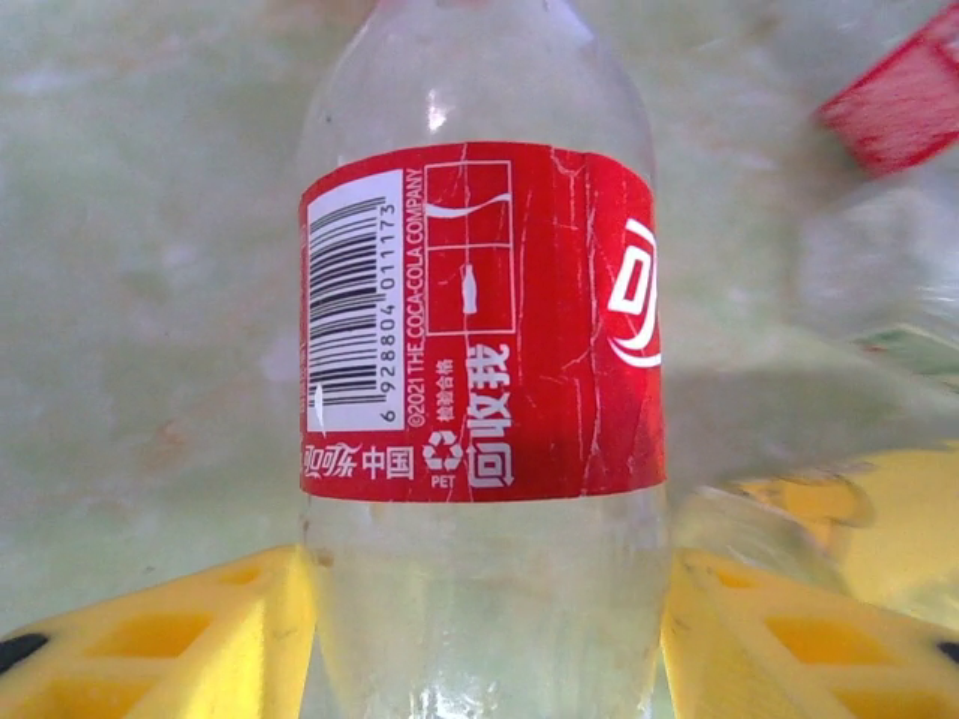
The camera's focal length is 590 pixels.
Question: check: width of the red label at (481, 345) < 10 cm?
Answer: Yes.

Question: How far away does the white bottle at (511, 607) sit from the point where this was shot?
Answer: About 7 cm.

